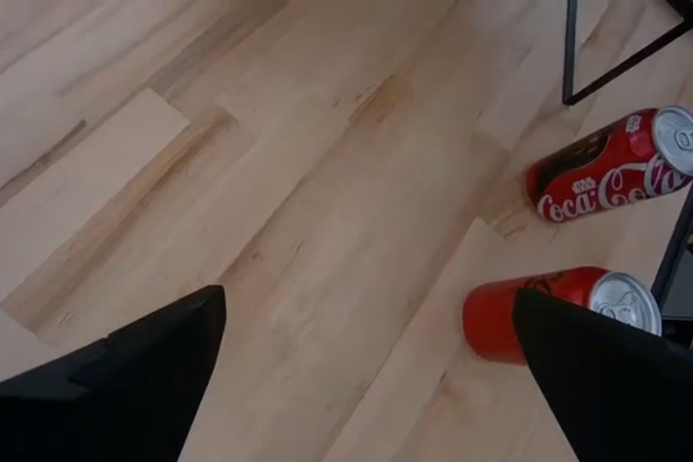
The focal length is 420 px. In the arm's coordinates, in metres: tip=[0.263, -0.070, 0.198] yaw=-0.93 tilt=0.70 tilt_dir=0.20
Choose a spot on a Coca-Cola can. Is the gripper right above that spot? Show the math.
Coca-Cola can: pixel (638, 159)
Going straight down, the gripper lands at: (253, 336)
Gap right in the image ~ 0.243 m
Gap up in the image ~ 0.117 m
Image right, in the arm's axes = (cos(yaw), sin(yaw)) = (cos(-0.93), sin(-0.93)) = (0.598, -0.802)
Image up, in the arm's axes = (-sin(yaw), cos(yaw)) = (0.802, 0.598)
Move = gap right * image right + gap up * image up = 0.243 * (0.598, -0.802) + 0.117 * (0.802, 0.598) = (0.239, -0.125) m
Goal = tip + move = (0.263, -0.070) + (0.239, -0.125) = (0.502, -0.195) m
Length of the move = sqrt(0.239**2 + (-0.125)**2) = 0.270 m
Lined up (within 0.02 m)? 0.270 >= 0.02, so no
